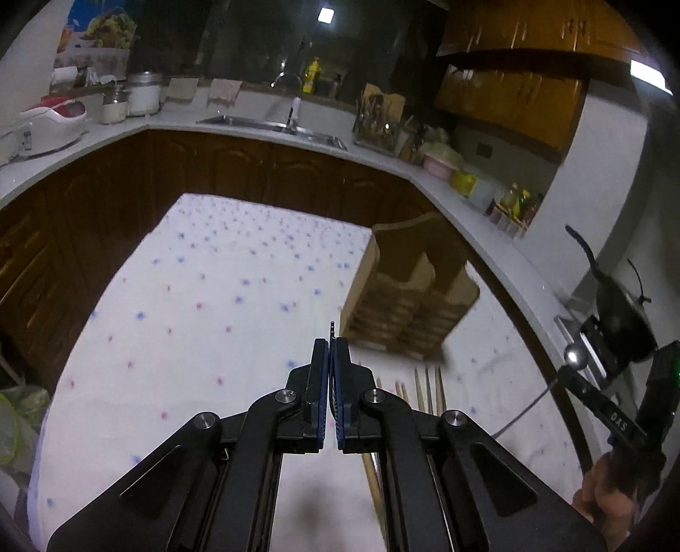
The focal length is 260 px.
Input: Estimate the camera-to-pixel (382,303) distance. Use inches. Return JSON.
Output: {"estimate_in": 11.9}
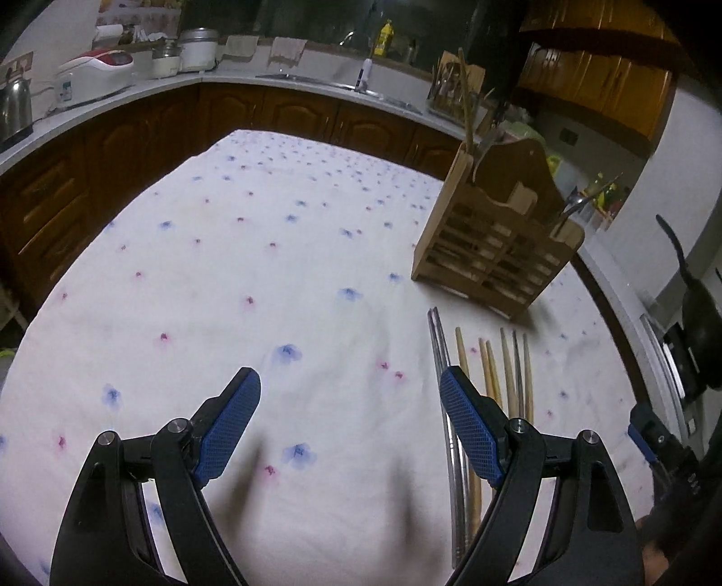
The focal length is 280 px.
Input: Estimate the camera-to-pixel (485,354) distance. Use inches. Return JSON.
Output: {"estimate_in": 9.5}
